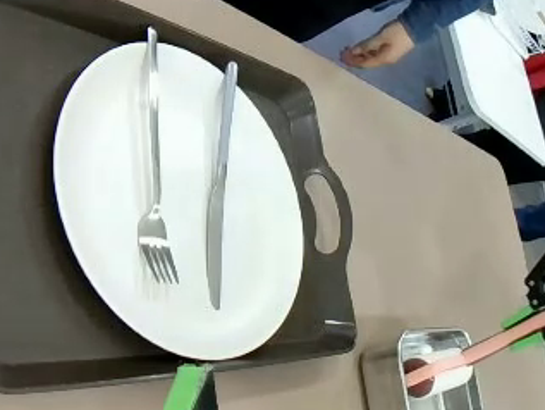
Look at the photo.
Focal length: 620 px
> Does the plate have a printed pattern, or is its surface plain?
Plain, no printed pattern
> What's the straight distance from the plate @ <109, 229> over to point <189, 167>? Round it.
4 inches
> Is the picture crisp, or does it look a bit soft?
It looks a bit soft and low in resolution, though the main objects are easy to make out.
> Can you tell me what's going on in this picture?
A white plate with a fork and a knife on it sits in a dark tray on a tan table, with a small metal container nearby and a person's hand in the background.
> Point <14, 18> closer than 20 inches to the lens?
yes
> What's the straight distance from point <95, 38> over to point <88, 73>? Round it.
2 inches
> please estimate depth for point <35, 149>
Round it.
16 inches
